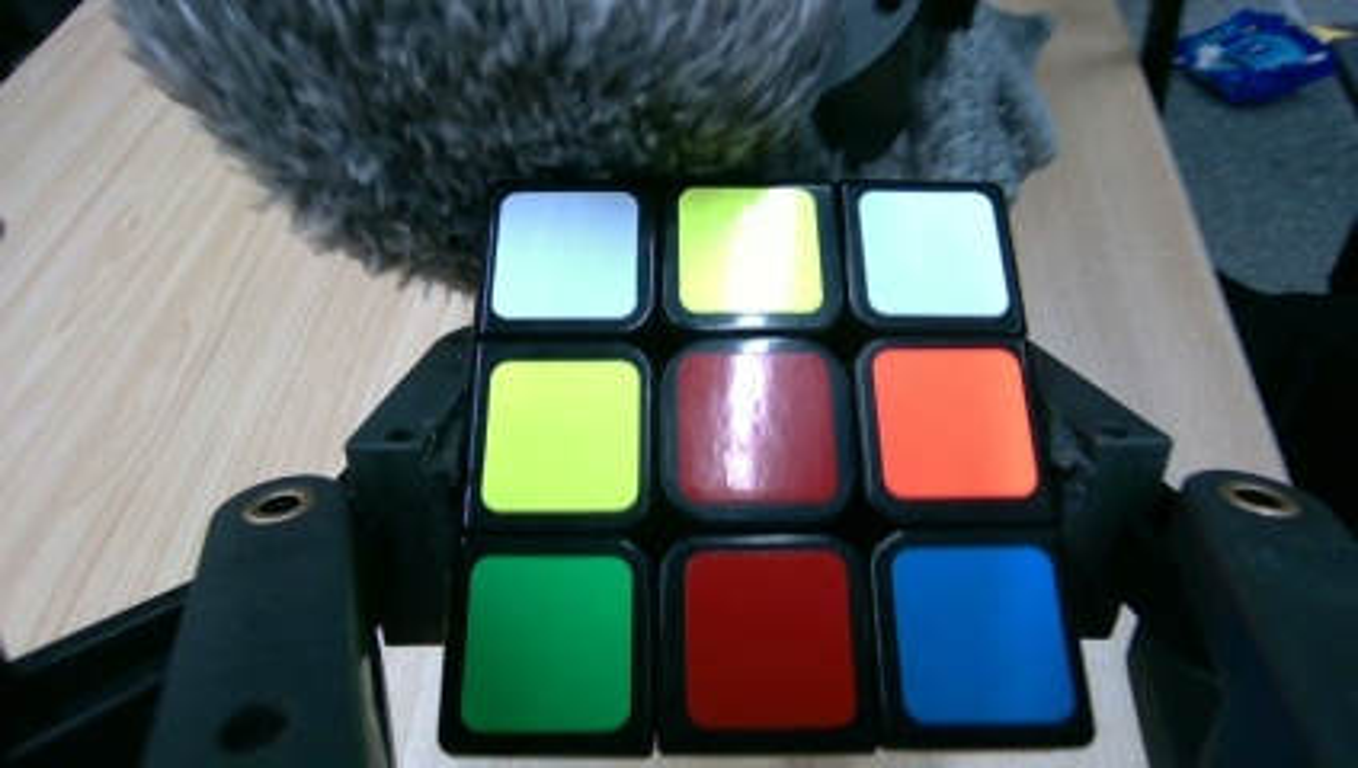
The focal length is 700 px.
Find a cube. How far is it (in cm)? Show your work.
Location: (754, 465)
Edges: (664, 430), (850, 430)
Size in the image = 850 - 664 = 186 px
Real size ≈ 2.0 cm
Distance = focal length · real size / size in the image = 700 · 2.0 / 186 = 7.5 cm
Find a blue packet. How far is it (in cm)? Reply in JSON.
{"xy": [1266, 49], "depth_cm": 117.0}
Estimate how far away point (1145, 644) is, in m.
0.069
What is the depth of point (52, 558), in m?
0.222
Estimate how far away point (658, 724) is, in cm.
6.6
